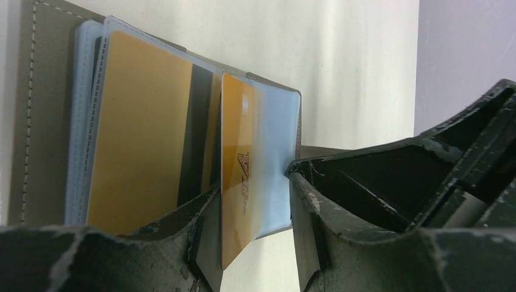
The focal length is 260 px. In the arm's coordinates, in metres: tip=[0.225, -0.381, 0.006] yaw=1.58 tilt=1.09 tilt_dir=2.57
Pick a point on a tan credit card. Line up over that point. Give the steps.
Tan credit card: pixel (162, 91)
Where the gripper would land: (254, 178)
Error right in the picture: about -0.057 m
Error up in the picture: about 0.043 m
Picture right, in the arm's axes = (cos(yaw), sin(yaw)) = (cos(1.58), sin(1.58)) = (-0.009, 1.000)
Picture up, in the arm's axes = (-sin(yaw), cos(yaw)) = (-1.000, -0.009)
Move = error right * picture right + error up * picture up = -0.057 * (-0.009, 1.000) + 0.043 * (-1.000, -0.009) = (-0.042, -0.057) m
Target = tip + move = (0.225, -0.381) + (-0.042, -0.057) = (0.183, -0.438) m
Length of the move = sqrt((-0.042)^2 + (-0.057)^2) = 0.071 m
Already lined up (within 0.02 m)? 0.071 >= 0.02, so no
